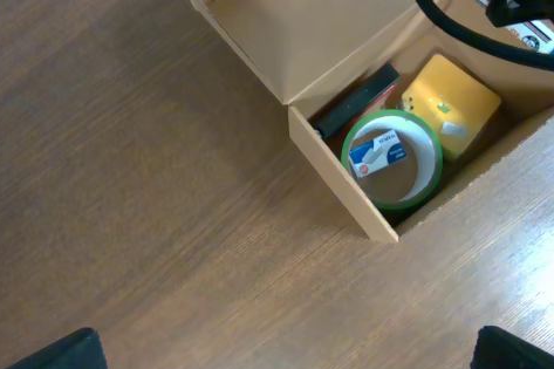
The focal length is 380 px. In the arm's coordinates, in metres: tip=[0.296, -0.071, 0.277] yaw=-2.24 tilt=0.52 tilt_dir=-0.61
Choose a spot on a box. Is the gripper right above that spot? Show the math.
Box: pixel (312, 45)
Spot straight below the gripper: (303, 263)
Offset right in the picture ≈ 0.007 m
Offset up in the picture ≈ 0.176 m
Picture right, in the arm's axes = (cos(yaw), sin(yaw)) = (cos(-2.24), sin(-2.24)) = (-0.620, -0.784)
Picture up, in the arm's axes = (-sin(yaw), cos(yaw)) = (0.784, -0.620)
Move = offset right × picture right + offset up × picture up = 0.007 × (-0.620, -0.784) + 0.176 × (0.784, -0.620) = (0.134, -0.115) m
Target = tip + move = (0.296, -0.071) + (0.134, -0.115) = (0.430, -0.186) m
Length of the move = √(0.134² + (-0.115)²) = 0.177 m
Lined up (within 0.02 m)? 0.177 ≥ 0.02, so no
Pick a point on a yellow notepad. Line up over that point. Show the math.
Yellow notepad: pixel (448, 98)
Spot straight below the gripper: (303, 263)
Offset right in the picture ≈ 0.140 m
Offset up in the picture ≈ 0.162 m
Picture right, in the arm's axes = (cos(yaw), sin(yaw)) = (cos(-2.24), sin(-2.24)) = (-0.620, -0.784)
Picture up, in the arm's axes = (-sin(yaw), cos(yaw)) = (0.784, -0.620)
Move = offset right × picture right + offset up × picture up = 0.140 × (-0.620, -0.784) + 0.162 × (0.784, -0.620) = (0.040, -0.210) m
Target = tip + move = (0.296, -0.071) + (0.040, -0.210) = (0.336, -0.281) m
Length of the move = √(0.040² + (-0.210)²) = 0.214 m
Lined up to begin with (within 0.02 m)? 0.214 ≥ 0.02, so no
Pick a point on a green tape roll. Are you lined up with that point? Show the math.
Green tape roll: pixel (384, 121)
Spot straight below the gripper: (303, 263)
Offset right in the picture ≈ 0.073 m
Offset up in the picture ≈ 0.132 m
Picture right, in the arm's axes = (cos(yaw), sin(yaw)) = (cos(-2.24), sin(-2.24)) = (-0.620, -0.784)
Picture up, in the arm's axes = (-sin(yaw), cos(yaw)) = (0.784, -0.620)
Move = offset right × picture right + offset up × picture up = 0.073 × (-0.620, -0.784) + 0.132 × (0.784, -0.620) = (0.058, -0.139) m
Target = tip + move = (0.296, -0.071) + (0.058, -0.139) = (0.354, -0.210) m
Length of the move = √(0.058² + (-0.139)²) = 0.151 m
Lined up (within 0.02 m)? 0.151 ≥ 0.02, so no
